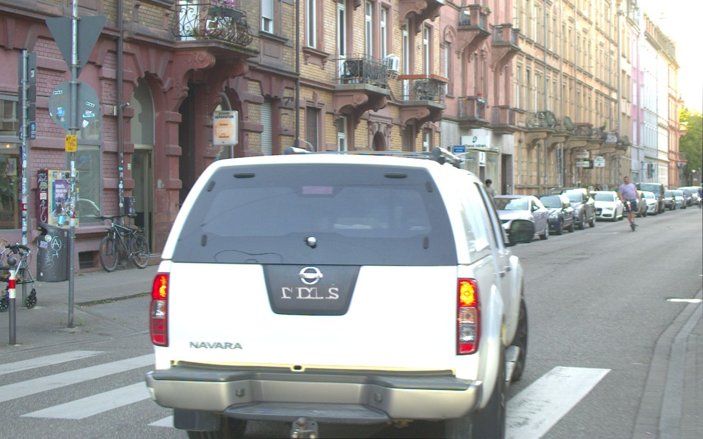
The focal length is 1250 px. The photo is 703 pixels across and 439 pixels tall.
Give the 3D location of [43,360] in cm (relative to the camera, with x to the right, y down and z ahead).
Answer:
(-294, 139, 1206)

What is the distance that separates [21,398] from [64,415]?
0.97 metres

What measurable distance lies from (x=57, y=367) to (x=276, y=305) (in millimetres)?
5638

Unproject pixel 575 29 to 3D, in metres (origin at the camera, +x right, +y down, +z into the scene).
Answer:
(13.33, -10.89, 73.93)

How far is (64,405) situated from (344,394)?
3.48 meters

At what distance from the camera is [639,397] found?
959cm

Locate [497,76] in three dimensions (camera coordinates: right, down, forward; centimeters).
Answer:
(641, -594, 5410)

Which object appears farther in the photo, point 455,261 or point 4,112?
point 4,112

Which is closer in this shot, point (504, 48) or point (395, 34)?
point (395, 34)

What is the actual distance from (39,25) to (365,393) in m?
16.5

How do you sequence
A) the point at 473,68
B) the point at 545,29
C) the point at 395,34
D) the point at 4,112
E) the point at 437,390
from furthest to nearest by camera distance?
the point at 545,29 > the point at 473,68 > the point at 395,34 > the point at 4,112 > the point at 437,390

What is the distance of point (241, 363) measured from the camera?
20.6 feet

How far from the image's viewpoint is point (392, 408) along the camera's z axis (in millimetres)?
6129

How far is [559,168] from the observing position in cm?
6881

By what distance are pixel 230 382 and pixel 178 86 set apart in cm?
2005

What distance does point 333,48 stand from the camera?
34.6 meters

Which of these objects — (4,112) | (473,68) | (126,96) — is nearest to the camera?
(4,112)

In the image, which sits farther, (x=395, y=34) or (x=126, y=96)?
(x=395, y=34)

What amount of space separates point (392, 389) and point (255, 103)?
2379cm

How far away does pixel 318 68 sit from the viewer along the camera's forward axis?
3376 cm

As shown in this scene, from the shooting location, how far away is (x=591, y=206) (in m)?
48.6

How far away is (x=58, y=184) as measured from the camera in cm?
2142

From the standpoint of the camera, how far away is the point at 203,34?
26101 millimetres
